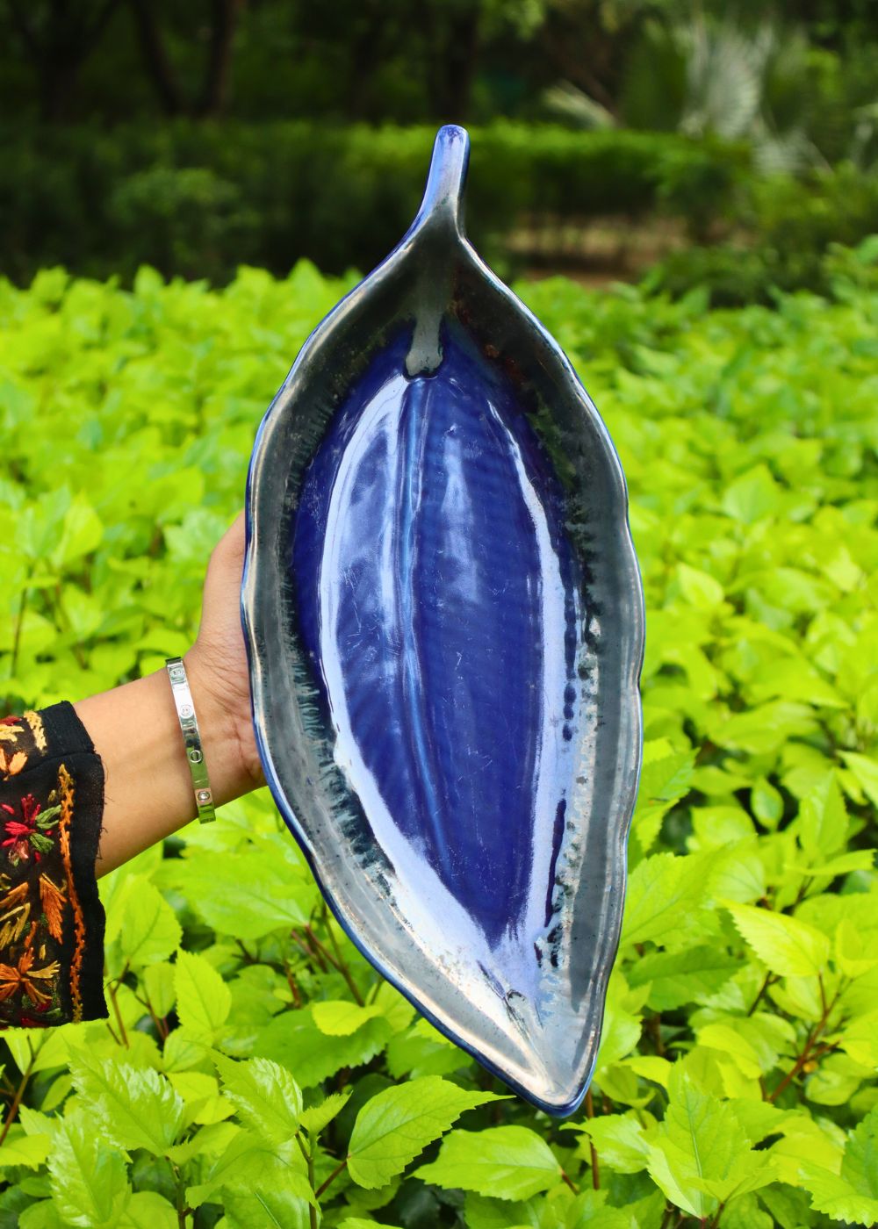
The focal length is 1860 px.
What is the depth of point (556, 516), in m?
0.655
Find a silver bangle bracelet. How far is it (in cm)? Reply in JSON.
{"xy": [190, 739], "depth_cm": 70.9}
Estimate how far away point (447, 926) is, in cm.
61.5
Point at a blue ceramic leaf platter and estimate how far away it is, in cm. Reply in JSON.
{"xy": [455, 650], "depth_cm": 65.4}
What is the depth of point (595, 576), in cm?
64.8
